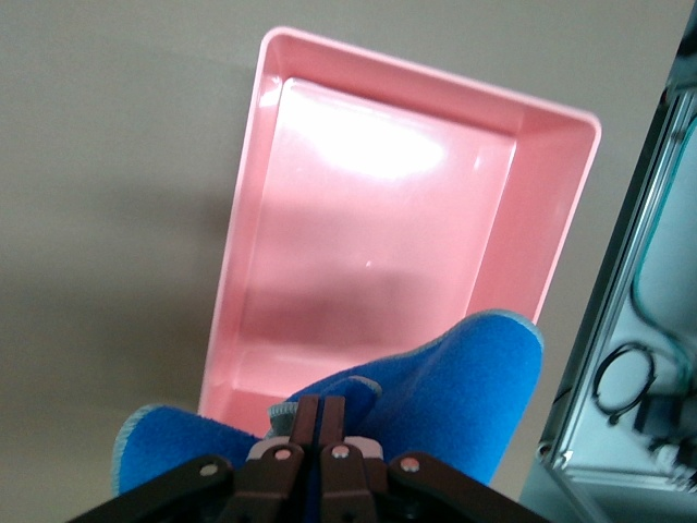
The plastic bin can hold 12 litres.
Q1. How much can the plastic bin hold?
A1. 12 litres

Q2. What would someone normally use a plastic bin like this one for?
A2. Holding or storing things

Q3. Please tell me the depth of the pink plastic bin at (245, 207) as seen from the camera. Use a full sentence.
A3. Measured from the camera, the pink plastic bin at (245, 207) is 31.0 cm away.

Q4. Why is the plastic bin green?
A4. It isn't green; it's pink

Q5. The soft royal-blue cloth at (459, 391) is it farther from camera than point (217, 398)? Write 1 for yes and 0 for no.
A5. 0

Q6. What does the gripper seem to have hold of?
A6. A blue cloth

